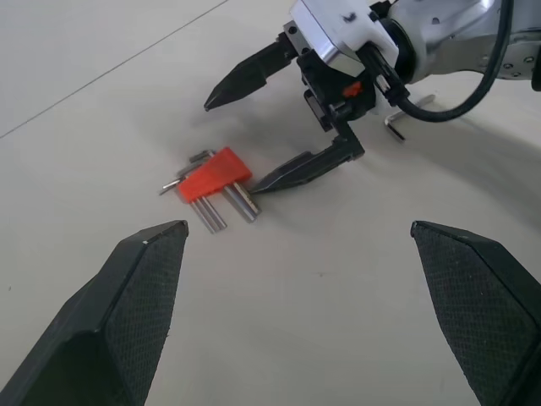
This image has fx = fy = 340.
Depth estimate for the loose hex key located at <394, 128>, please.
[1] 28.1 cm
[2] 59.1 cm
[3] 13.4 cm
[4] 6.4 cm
[1]

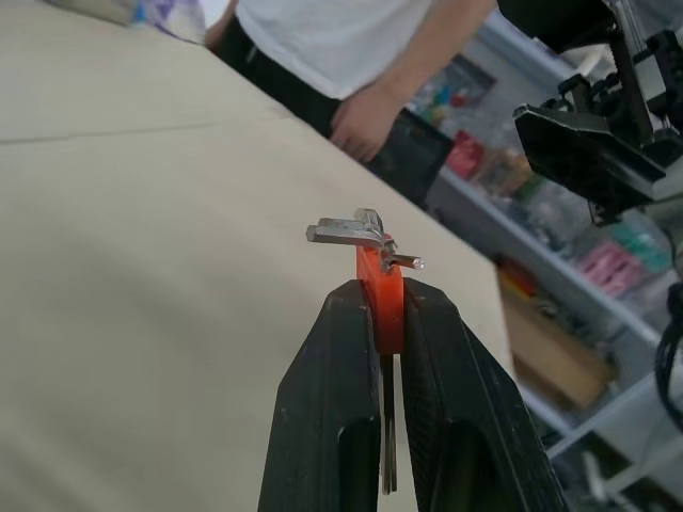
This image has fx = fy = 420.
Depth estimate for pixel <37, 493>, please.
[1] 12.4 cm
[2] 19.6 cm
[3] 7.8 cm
[1]

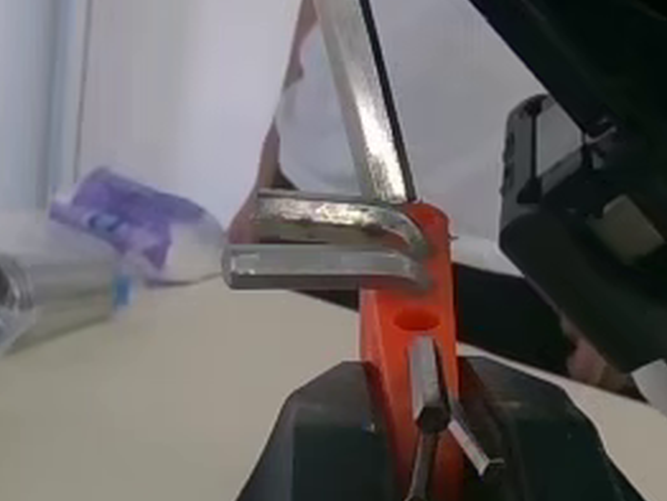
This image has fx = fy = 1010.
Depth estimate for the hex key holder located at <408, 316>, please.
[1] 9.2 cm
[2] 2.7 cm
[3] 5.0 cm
[1]

